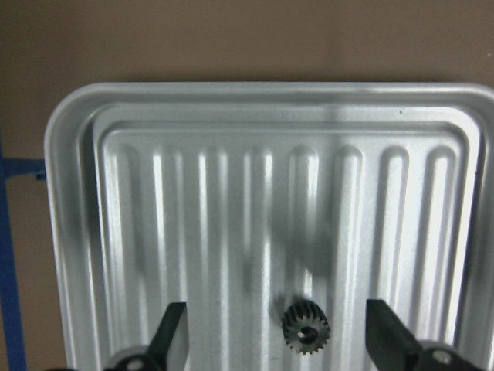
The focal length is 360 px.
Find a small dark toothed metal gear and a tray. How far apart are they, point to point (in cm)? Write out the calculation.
Small dark toothed metal gear: pixel (304, 322), depth ≈ 16.3 cm
Tray: pixel (234, 199), depth ≈ 16.5 cm
Difference in the image plane ≈ 6.5 cm
Depth difference = 16.5 - 16.3 = 0.2 cm
Straight-line distance = √(difference in the image plane² + depth difference²) = √(6.5² + 0.2²) = 6.5 cm
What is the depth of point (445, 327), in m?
0.174
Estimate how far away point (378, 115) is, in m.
0.156
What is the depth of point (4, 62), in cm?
15.7
